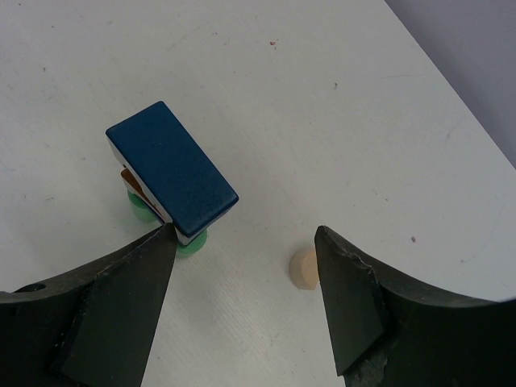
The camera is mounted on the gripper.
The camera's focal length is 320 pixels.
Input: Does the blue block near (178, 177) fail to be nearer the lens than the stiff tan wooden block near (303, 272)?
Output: No
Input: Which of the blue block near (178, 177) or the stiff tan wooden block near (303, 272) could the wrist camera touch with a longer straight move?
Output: The stiff tan wooden block
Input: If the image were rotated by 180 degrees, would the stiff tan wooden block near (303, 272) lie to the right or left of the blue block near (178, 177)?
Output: Left
